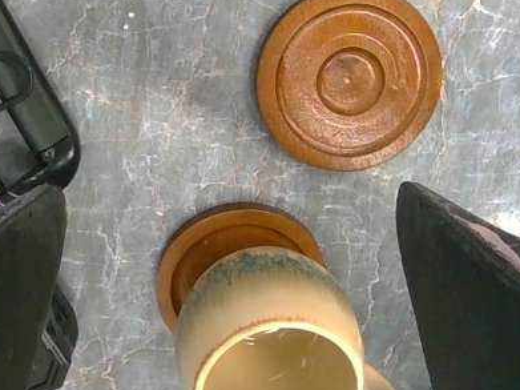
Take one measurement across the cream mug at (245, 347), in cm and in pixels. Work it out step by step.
True span ≈ 9.4 cm
Endpoints: (178, 353), (360, 337)
Apparent span = √((360 − 178)² + (353 − 337)²) = 183 px
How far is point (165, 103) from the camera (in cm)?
33.9
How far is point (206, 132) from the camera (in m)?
0.346
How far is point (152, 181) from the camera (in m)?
0.351
